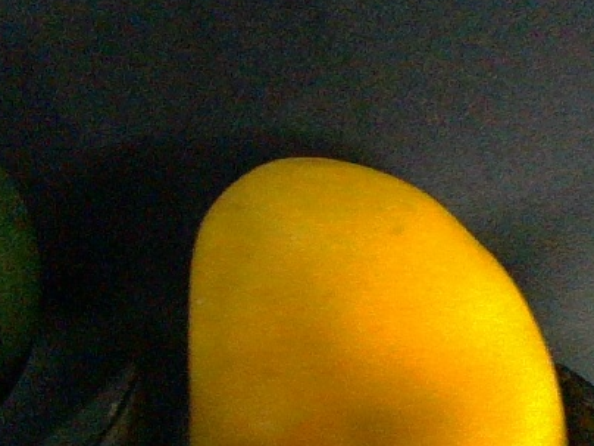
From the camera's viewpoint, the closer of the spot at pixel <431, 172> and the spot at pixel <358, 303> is the spot at pixel <358, 303>.
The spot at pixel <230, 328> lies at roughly 80 millimetres from the camera.
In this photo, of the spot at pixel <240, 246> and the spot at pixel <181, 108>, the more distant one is the spot at pixel <181, 108>.
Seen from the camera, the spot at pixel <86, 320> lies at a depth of 123 millimetres.
